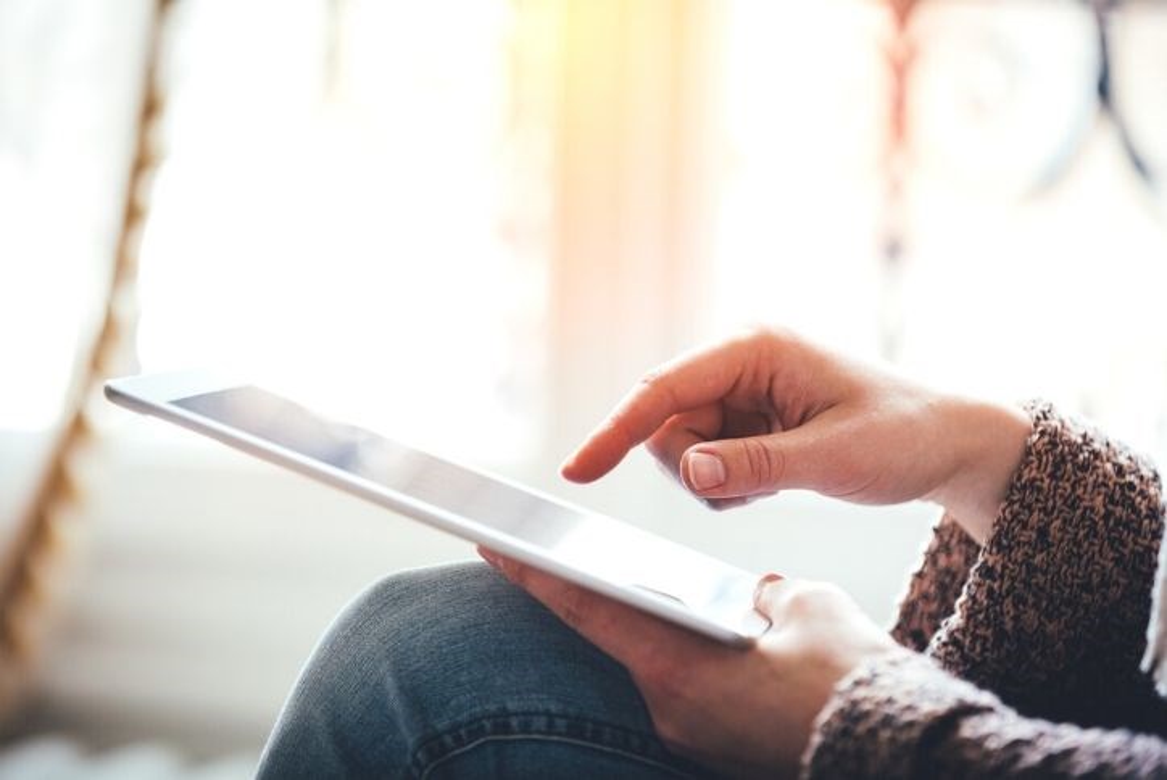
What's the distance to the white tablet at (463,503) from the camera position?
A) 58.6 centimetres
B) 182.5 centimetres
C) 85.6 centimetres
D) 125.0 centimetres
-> A
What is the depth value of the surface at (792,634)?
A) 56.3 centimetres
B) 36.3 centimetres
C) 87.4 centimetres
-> A
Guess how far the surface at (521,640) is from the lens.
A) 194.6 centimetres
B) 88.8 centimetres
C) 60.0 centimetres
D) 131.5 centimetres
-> C
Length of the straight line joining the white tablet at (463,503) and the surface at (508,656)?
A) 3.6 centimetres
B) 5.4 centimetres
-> B
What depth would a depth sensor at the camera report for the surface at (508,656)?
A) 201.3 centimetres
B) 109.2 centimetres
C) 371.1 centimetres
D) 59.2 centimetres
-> D
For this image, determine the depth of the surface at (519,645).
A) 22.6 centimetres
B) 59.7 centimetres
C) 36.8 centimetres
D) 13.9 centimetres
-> B
